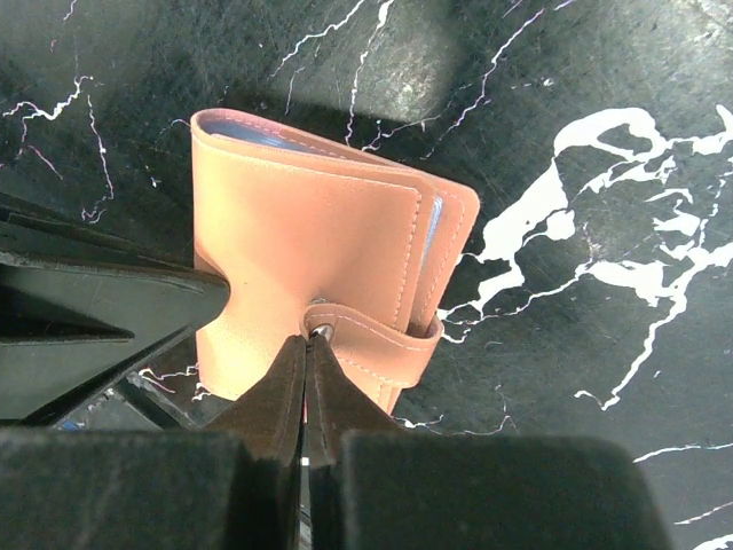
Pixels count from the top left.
Please find the distance between the card holder located at [333, 228] and the gripper's fingertips. A rough figure will do.
=> 4 cm
